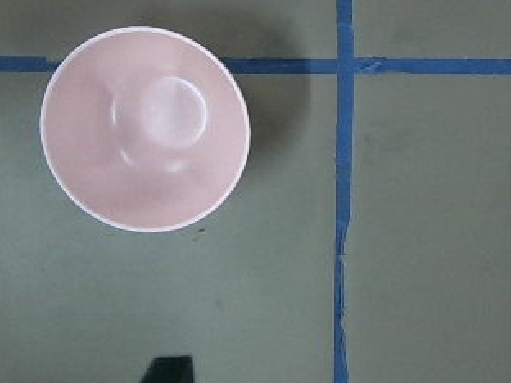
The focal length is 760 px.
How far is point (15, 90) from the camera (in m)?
0.490
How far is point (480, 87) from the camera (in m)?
0.481
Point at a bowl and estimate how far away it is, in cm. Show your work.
Pixel: (144, 117)
Edge pixels: (44, 96), (244, 163)
Span in pixels = √((244 − 44)² + (163 − 96)²) = 211 px
Actual span ≈ 12.2 cm
Depth = focal length × actual span ÷ span in pixels = 760 × 12.2 ÷ 211 = 43.9 cm
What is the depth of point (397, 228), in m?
0.497
